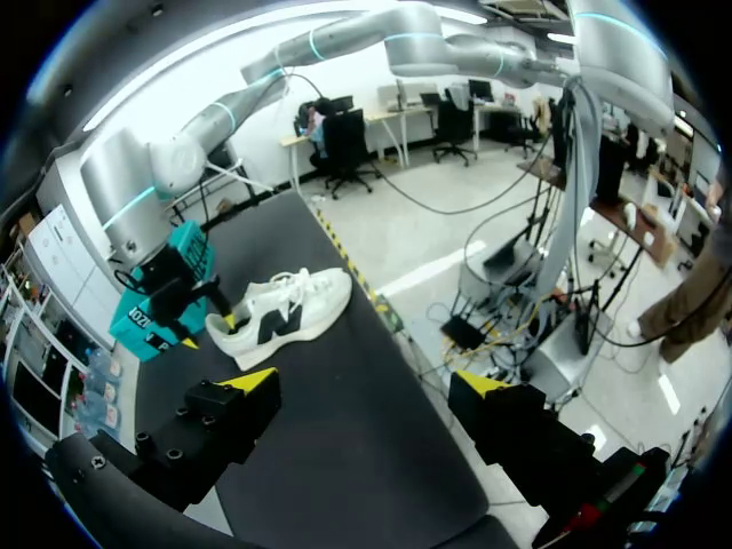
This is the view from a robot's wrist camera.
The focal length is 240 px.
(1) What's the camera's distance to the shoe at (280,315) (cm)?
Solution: It's roughly 40.7 cm from the lens.
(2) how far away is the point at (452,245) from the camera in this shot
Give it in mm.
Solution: The depth is 1726 mm.
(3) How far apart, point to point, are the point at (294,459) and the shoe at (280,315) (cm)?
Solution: They're about 24.8 cm apart.
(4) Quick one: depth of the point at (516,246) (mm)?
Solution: Somewhere near 1075 mm.
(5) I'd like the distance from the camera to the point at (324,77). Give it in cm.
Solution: 227.3 cm or so.
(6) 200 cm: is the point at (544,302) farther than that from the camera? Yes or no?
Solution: no
